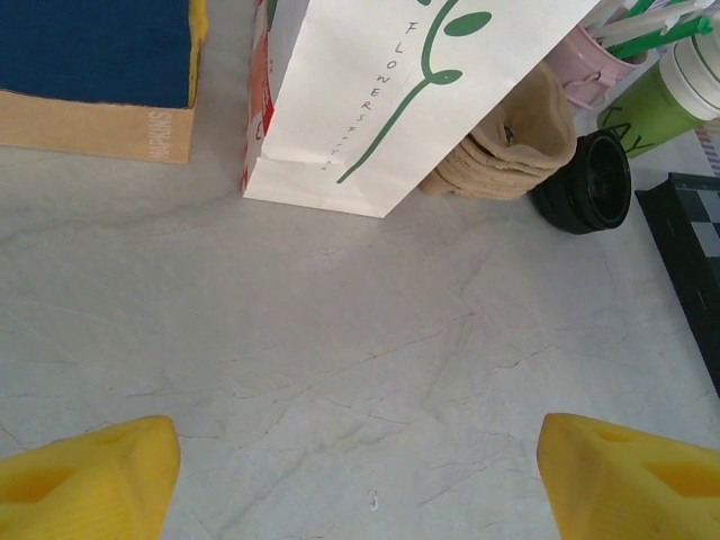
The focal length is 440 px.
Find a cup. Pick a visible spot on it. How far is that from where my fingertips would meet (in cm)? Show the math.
Where the fingertips would meet: pixel (357, 438), depth ≈ 9.3 cm
Cup: pixel (660, 107), depth ≈ 43.8 cm
Ahead = object depth − fingertip depth = 43.8 − 9.3 = 34.5 cm
Right of the fingertips ≈ 30.7 cm
Down from the fingertips ≈ -20.0 cm
Straight-line distance = √(ahead² + right² + down²) = √(34.5² + 30.7² + (-20.0)²) = 50.3 cm
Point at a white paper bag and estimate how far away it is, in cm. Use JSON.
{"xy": [368, 89], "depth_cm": 21.8}
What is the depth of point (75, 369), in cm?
23.7
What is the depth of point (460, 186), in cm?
33.2
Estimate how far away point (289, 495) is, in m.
0.257
